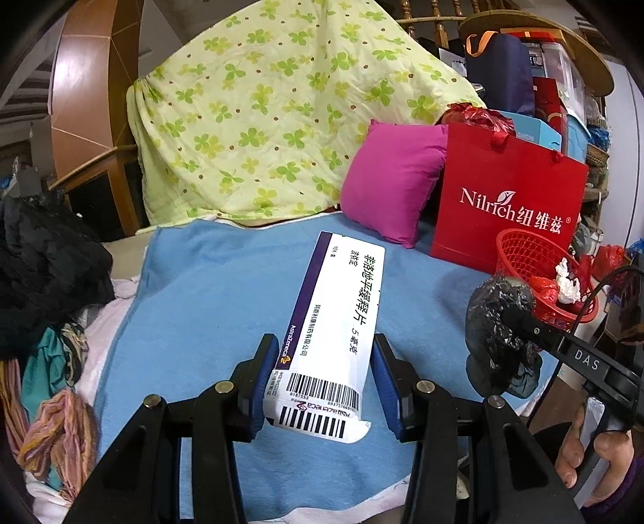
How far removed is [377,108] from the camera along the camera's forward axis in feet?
2.41

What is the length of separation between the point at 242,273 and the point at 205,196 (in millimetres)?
510

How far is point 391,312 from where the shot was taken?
0.42 m

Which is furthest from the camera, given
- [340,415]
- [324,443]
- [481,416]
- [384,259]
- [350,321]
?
[384,259]

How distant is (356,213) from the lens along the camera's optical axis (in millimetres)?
751

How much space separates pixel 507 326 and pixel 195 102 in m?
1.24

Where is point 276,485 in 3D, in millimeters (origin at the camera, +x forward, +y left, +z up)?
(200, 50, -236)

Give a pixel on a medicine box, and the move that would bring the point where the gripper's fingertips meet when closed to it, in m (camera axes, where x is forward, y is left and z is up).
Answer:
[338, 315], offset (-0.012, -0.009, 0.016)

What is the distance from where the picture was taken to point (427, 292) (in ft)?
1.51

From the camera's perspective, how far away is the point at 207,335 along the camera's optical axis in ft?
1.34

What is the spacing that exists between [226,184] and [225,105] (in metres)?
0.39

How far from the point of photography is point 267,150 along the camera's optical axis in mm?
969

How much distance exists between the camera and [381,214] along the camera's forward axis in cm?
64.7

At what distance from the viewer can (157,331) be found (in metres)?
0.42

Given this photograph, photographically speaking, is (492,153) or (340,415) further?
(492,153)

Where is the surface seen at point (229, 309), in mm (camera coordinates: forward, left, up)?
(469, 183, -66)

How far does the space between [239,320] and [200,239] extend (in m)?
0.38

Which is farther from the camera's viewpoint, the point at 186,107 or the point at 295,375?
the point at 186,107
